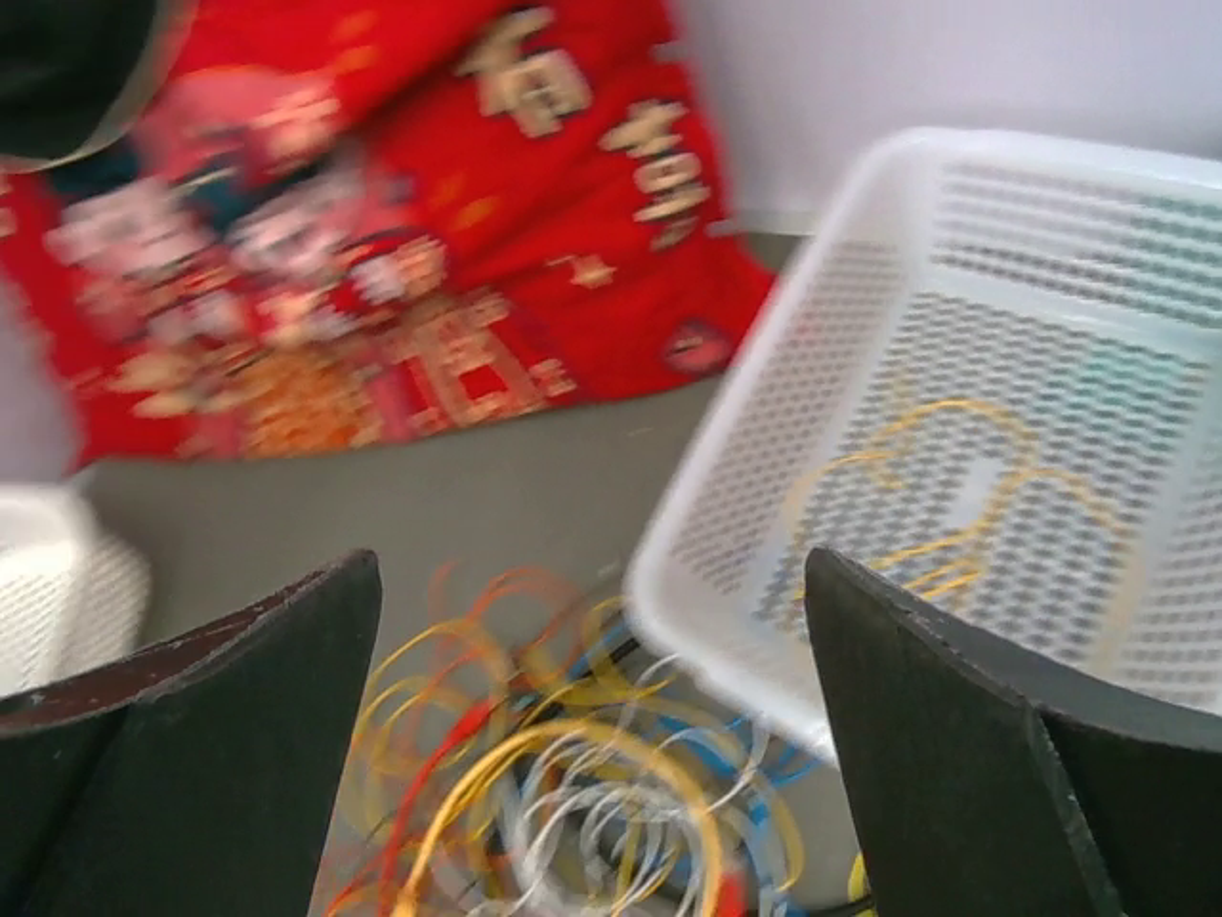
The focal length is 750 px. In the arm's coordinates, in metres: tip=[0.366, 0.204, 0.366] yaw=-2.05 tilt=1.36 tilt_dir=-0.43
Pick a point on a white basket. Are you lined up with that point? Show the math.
White basket: at (1028, 276)
Spot straight below the gripper: (737, 760)
Offset right in the picture ≈ 0.213 m
Offset up in the picture ≈ 0.278 m
Picture right, in the arm's axes = (cos(yaw), sin(yaw)) = (cos(-2.05), sin(-2.05)) = (-0.461, -0.887)
Picture up, in the arm's axes = (-sin(yaw), cos(yaw)) = (0.887, -0.461)
Move = offset right * picture right + offset up * picture up = 0.213 * (-0.461, -0.887) + 0.278 * (0.887, -0.461) = (0.148, -0.317) m
Goal = tip + move = (0.366, 0.204) + (0.148, -0.317) = (0.514, -0.113) m
Distance to move = sqrt(0.148^2 + (-0.317)^2) = 0.350 m
Lined up (within 0.02 m)? 0.350 >= 0.02, so no
